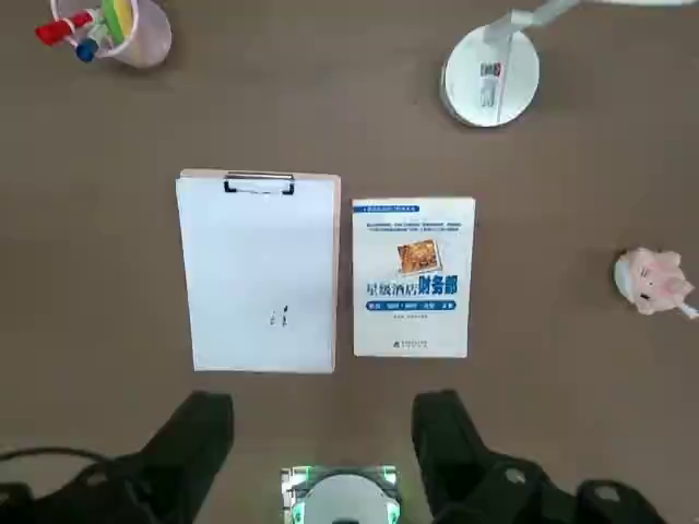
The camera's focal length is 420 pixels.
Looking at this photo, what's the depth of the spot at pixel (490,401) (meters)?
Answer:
0.690 m from the camera.
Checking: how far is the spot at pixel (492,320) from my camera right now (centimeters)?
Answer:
64.9 cm or so.
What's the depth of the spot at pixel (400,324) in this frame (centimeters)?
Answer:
It's 63.7 cm away.
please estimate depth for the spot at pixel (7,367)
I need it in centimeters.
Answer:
That's 66.4 cm.
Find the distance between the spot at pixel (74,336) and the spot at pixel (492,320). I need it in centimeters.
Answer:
Best guess: 64.6 cm.
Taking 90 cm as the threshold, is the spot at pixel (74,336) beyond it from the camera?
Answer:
no
